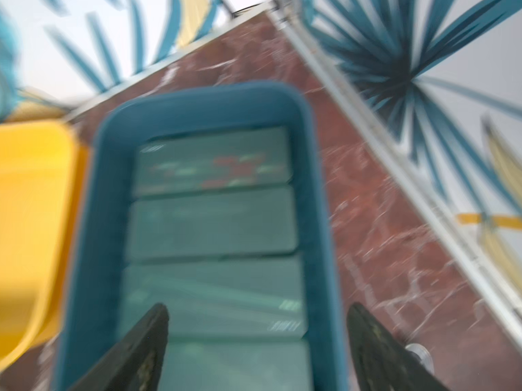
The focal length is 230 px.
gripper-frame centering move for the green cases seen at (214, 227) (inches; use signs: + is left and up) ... [+2.0, -3.0]
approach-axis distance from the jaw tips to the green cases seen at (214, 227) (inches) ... 6.2
